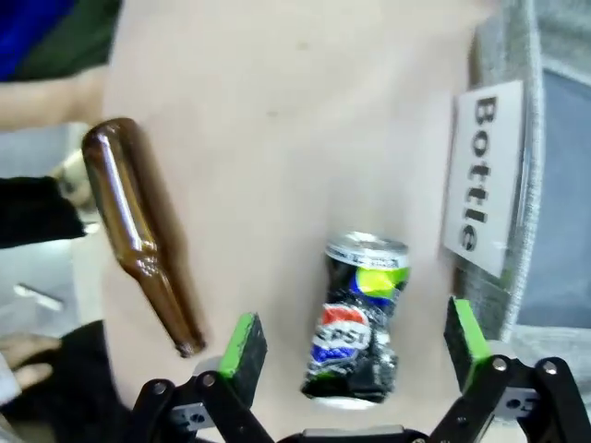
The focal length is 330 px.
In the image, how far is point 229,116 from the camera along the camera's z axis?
0.252 m

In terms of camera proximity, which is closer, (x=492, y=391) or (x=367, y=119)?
(x=492, y=391)

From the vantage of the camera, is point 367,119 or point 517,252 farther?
point 367,119

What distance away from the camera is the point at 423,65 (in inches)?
8.62

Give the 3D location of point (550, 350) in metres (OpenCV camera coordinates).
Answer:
(0.214, 0.104, 0.209)

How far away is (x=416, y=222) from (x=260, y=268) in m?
0.125

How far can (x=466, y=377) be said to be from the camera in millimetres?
98

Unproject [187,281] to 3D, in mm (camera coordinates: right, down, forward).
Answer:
(-94, 48, 279)

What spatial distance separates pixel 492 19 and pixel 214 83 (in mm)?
217

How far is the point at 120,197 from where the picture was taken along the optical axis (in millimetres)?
227

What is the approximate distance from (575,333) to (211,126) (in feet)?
1.187

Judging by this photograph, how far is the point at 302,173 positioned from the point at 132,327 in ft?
0.741

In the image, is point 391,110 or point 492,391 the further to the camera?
point 391,110

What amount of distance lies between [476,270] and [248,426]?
0.170 meters

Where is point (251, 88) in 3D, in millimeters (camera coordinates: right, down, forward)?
(-34, -108, 245)

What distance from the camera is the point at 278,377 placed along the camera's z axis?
0.275m

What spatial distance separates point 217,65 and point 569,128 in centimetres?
29.3

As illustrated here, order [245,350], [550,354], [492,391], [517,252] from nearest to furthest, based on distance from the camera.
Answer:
1. [492,391]
2. [245,350]
3. [517,252]
4. [550,354]

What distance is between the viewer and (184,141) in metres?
0.261

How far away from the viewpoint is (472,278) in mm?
195

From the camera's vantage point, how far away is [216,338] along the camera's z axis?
28.1 centimetres

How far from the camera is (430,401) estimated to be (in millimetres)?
252

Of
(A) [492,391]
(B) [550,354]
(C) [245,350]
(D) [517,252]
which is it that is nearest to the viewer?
(A) [492,391]
